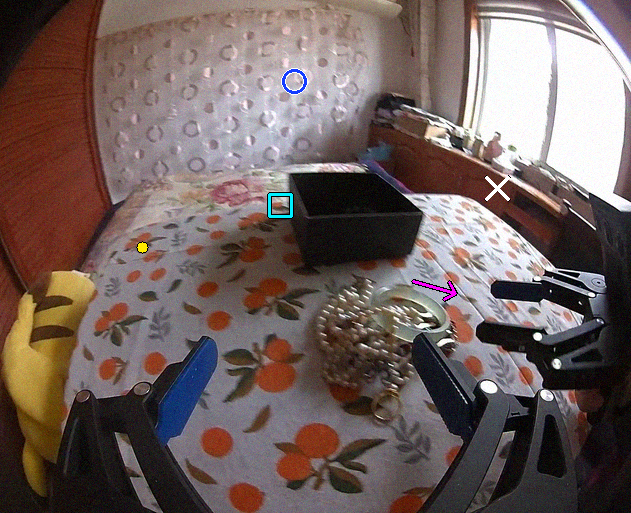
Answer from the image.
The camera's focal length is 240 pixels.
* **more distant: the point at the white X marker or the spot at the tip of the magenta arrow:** the point at the white X marker
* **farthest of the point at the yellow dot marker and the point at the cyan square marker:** the point at the cyan square marker
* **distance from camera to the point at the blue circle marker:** 1.557 m
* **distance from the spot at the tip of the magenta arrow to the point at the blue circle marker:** 2.076 m
